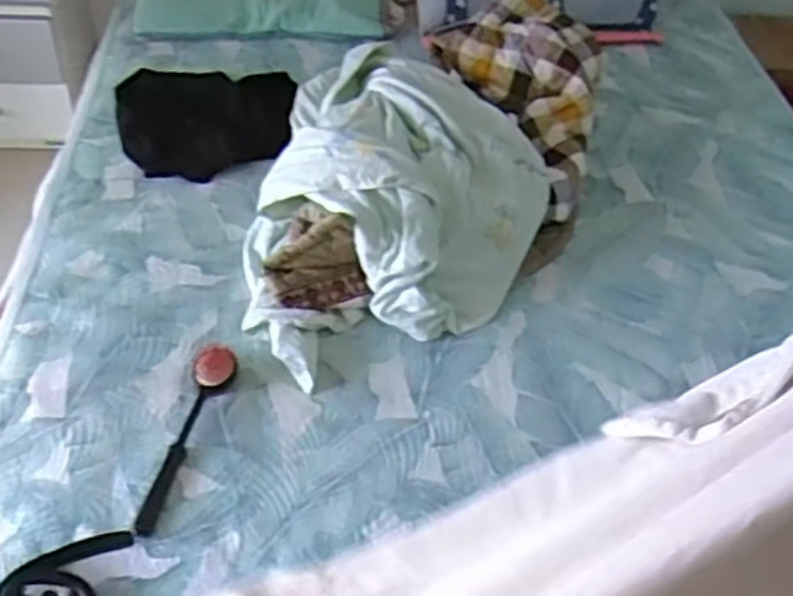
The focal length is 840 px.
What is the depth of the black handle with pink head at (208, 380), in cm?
130.7
